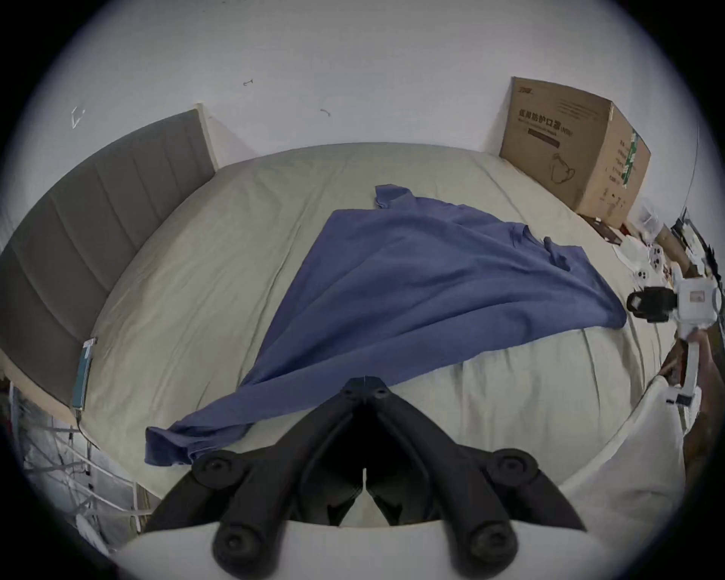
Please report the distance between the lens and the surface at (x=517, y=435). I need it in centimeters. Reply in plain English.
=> In this image, the depth of the surface at (x=517, y=435) is roughly 14.6 centimeters.
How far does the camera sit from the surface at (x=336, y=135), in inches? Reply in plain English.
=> The camera sees the surface at (x=336, y=135) at a depth of 32.3 inches.
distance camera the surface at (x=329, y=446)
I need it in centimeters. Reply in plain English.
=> The range from the camera to the surface at (x=329, y=446) is 6.3 centimeters.
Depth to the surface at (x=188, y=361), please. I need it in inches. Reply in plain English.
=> The surface at (x=188, y=361) lies at roughly 8.0 inches from the camera.
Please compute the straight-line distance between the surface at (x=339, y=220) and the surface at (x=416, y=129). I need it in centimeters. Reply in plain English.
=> The real-world distance between the surface at (x=339, y=220) and the surface at (x=416, y=129) is approximately 84.0 centimeters.
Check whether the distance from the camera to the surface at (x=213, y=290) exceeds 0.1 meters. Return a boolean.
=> True
